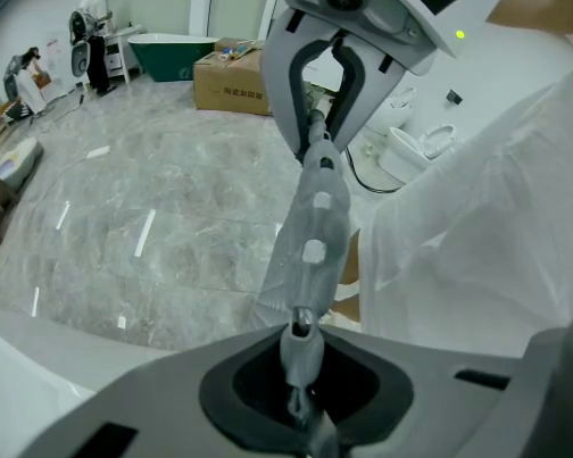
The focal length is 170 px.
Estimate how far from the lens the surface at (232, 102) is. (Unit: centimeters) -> Estimated at 161.3 centimeters.
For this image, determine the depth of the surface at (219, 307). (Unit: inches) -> It's roughly 32.3 inches from the lens.
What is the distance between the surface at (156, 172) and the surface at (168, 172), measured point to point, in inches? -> Straight line: 4.0 inches.
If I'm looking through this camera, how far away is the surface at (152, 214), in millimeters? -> It's about 962 millimeters away.
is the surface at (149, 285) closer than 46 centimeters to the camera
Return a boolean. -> False
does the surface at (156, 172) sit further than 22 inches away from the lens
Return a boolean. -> True
